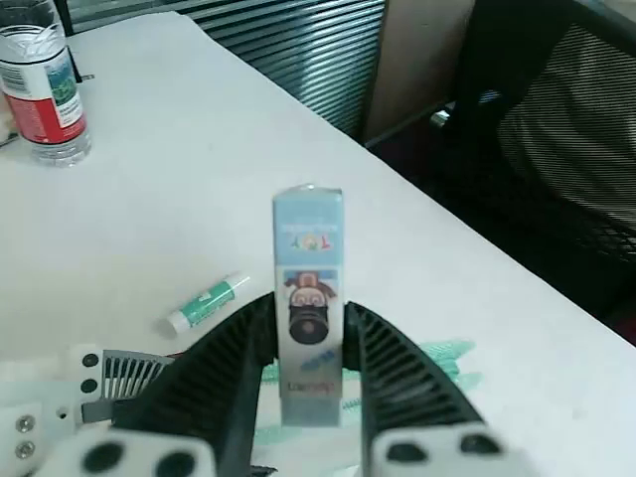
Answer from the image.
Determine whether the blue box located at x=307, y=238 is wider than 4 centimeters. no
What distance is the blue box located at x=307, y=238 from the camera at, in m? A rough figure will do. about 0.12 meters
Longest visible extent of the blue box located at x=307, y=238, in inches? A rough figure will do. about 3 inches
